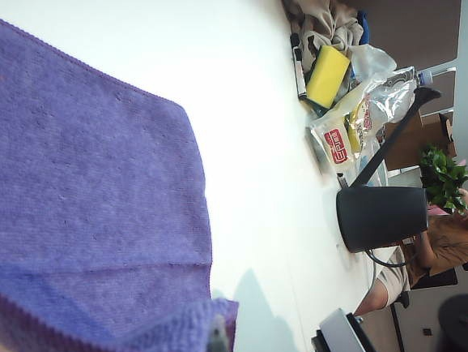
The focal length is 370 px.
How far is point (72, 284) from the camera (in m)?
0.233
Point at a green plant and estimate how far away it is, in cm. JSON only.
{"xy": [444, 178], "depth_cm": 131.3}
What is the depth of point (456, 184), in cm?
130.8
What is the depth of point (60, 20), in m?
0.269
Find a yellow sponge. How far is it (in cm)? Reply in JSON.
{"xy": [332, 64], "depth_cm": 71.1}
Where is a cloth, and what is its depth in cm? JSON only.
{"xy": [323, 22], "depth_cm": 71.9}
